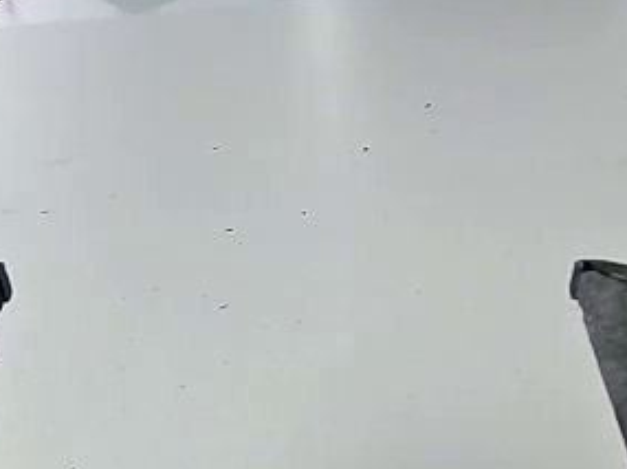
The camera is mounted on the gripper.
Prompt: Depth to the surface at 306,404, please. Use cm. Roughly is fine.
Response: 15cm

Prompt: Q: distance between the surface at 249,293 and the surface at 456,236, in cm? Roughly is fine.
Response: 7cm

Prompt: Verify: the surface at 289,428 has smaller depth from the camera than the surface at 456,236. Return a boolean.
Response: true

Prompt: checking depth order, the surface at 520,285 or the surface at 509,434 nearer the camera?
Response: the surface at 509,434

Prompt: How far off is the surface at 249,293 from whoever took this picture, in cm? Roughly is fine.
Response: 19cm

Prompt: I'd like the distance from the camera to the surface at 115,304. Use cm. Roughly is fine.
Response: 19cm

